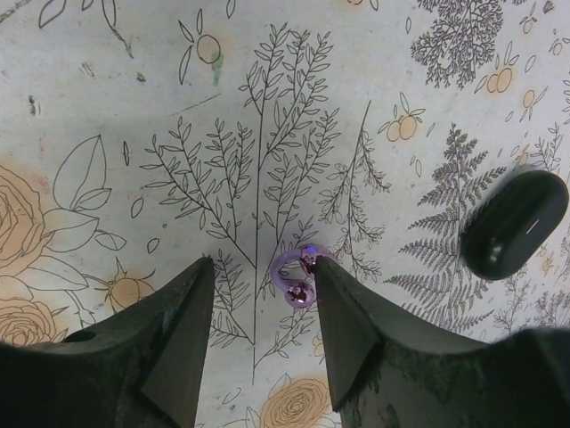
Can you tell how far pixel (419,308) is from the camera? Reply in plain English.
That's 224 millimetres.

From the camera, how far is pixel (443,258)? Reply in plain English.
It's about 217 millimetres away.

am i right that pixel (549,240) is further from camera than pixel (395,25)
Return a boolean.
true

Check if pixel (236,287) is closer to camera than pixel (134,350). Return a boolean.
false

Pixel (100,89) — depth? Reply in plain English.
112 millimetres.

